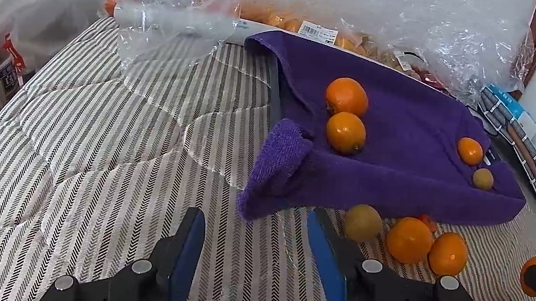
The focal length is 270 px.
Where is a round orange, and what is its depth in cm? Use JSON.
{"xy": [345, 130], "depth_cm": 20.5}
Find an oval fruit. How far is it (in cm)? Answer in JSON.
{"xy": [448, 254], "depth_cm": 14.3}
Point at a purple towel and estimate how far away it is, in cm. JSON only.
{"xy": [392, 184], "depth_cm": 16.8}
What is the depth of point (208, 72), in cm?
26.9
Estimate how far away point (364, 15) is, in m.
0.405
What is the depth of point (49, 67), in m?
0.214
